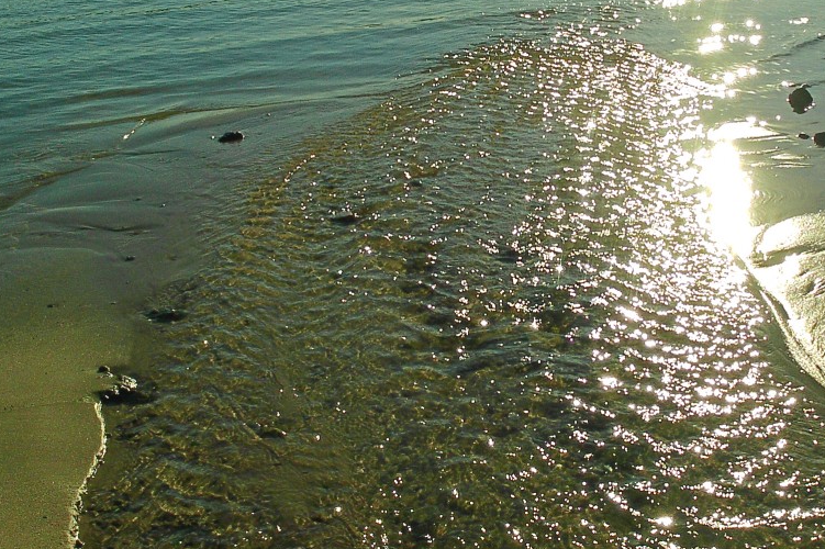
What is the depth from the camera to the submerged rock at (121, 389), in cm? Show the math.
Edge pixels: (97, 395), (150, 393)
Actual size across the view ≈ 30.8 cm
Apparent size = √((150 - 97)² + (395 - 393)²) = 53 px
Focal length ≈ 780 px
Distance = focal length · actual size / apparent size = 780 · 30.8 / 53 = 453.3 cm
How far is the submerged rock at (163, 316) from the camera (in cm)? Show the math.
Edge pixels: (145, 316), (186, 316)
Actual size across the view ≈ 27.6 cm
Apparent size = 186 - 145 = 41 px
Distance = focal length · actual size / apparent size = 780 · 27.6 / 41 = 525.1 cm
